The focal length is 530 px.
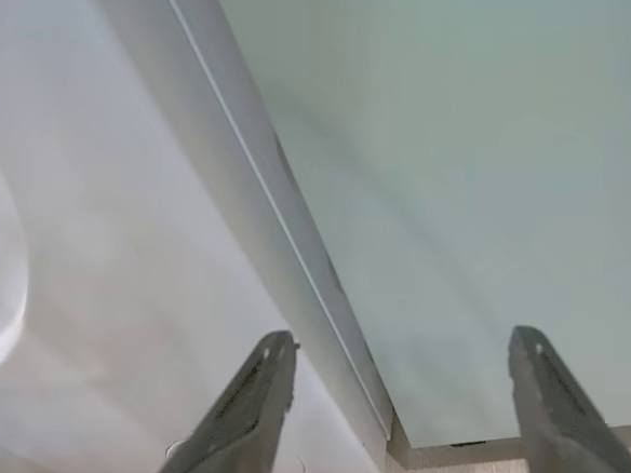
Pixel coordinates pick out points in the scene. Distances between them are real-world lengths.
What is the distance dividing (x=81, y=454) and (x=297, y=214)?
0.309 meters

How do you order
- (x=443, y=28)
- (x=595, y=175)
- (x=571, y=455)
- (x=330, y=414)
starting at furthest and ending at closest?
1. (x=330, y=414)
2. (x=595, y=175)
3. (x=443, y=28)
4. (x=571, y=455)

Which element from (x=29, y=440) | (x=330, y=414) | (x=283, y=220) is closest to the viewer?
(x=283, y=220)

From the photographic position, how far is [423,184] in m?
0.228

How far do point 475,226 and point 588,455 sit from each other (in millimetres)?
181

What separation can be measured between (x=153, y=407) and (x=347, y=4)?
0.306m

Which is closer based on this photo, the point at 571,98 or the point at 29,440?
the point at 571,98

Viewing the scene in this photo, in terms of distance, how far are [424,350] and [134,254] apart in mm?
167

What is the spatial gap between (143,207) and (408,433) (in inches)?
9.89

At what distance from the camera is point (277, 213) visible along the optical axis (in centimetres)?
26.8

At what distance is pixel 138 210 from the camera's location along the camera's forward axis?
0.251m

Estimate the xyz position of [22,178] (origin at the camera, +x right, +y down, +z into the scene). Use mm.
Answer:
(-124, -24, 246)

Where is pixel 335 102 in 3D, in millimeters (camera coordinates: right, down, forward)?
(8, -52, 208)

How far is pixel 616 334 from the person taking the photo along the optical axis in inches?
11.17

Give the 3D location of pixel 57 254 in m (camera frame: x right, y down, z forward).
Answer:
(-0.125, 0.009, 0.278)

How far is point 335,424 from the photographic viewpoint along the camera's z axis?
375 millimetres

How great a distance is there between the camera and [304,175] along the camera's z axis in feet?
0.764

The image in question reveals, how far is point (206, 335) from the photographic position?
31.3cm

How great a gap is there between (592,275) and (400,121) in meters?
0.134

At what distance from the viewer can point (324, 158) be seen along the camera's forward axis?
0.226 metres

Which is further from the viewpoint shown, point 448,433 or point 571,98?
point 448,433

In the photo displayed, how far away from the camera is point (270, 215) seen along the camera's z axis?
274mm

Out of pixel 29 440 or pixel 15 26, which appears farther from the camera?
pixel 29 440
